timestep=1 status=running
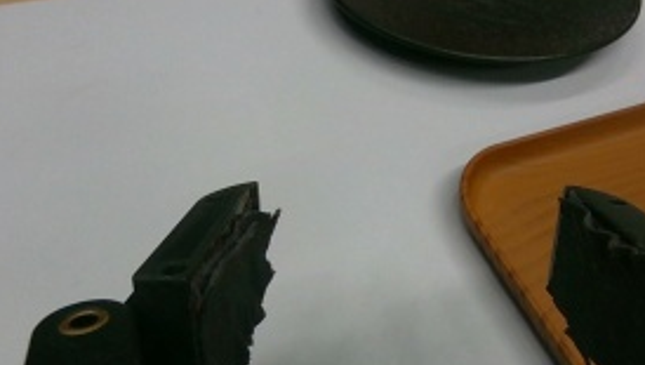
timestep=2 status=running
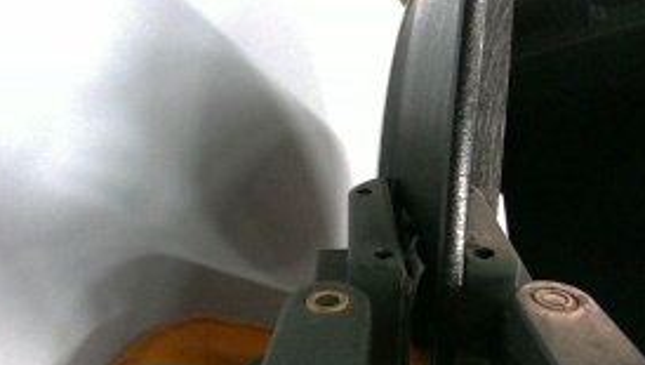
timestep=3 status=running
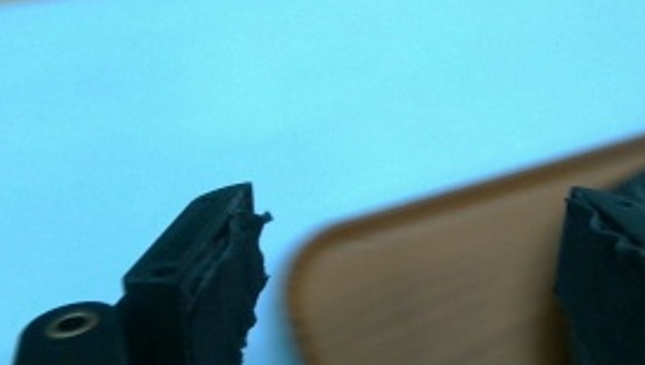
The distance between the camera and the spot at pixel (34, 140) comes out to 27.2 cm.
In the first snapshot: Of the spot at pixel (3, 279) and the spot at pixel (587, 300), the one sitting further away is the spot at pixel (3, 279).
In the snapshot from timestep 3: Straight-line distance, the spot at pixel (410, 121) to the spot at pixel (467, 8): 12.1 cm.
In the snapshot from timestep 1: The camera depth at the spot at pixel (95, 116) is 27.5 cm.
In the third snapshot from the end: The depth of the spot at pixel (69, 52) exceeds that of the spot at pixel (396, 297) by 11.3 cm.
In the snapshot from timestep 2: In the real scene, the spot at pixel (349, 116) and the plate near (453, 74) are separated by 20.7 cm, point to point.
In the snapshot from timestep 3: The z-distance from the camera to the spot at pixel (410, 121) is 28.0 cm.
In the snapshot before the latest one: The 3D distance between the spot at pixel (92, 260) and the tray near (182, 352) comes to 3.3 cm.
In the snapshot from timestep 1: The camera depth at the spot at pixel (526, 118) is 26.9 cm.
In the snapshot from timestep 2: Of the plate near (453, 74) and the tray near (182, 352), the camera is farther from the tray.
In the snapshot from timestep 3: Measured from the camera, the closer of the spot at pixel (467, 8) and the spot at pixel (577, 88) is the spot at pixel (577, 88).
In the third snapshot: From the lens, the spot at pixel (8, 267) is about 22.7 cm away.
